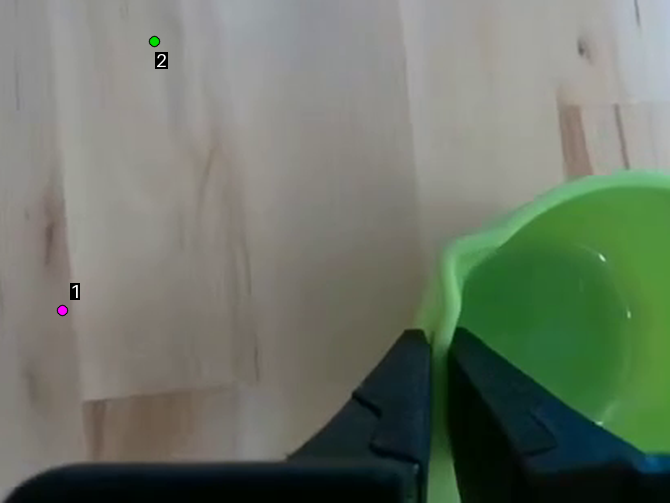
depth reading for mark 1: 13.8 centimeters
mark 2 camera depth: 14.2 centimeters
